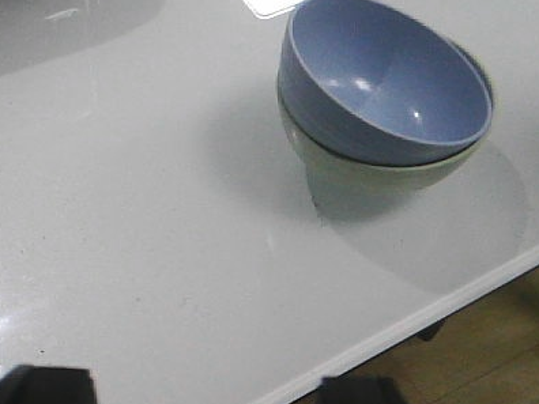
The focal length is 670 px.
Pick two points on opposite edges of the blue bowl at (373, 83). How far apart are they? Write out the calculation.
Physical size ≈ 12.6 cm
Opposite edges: (283, 46), (485, 132)
Apparent size = sqrt((485 - 283)^2 + (132 - 46)^2) = 220 px
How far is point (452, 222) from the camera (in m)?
0.427
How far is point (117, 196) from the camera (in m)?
0.444
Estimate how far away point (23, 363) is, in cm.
37.9
